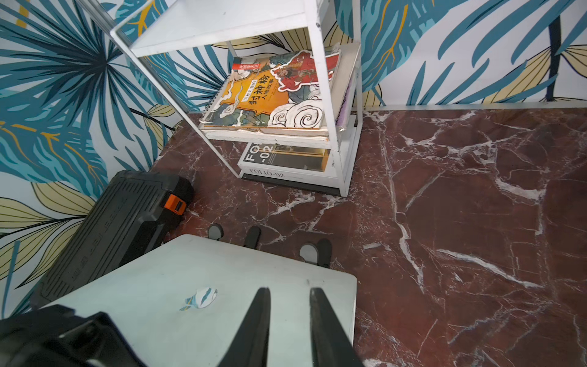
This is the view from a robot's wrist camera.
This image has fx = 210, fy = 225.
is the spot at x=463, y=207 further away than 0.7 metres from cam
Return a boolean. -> false
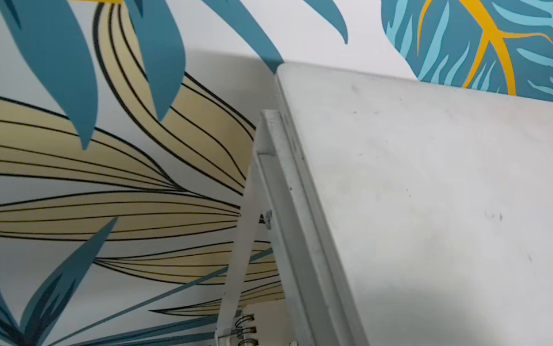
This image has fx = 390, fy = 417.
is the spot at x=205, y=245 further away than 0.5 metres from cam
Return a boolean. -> false
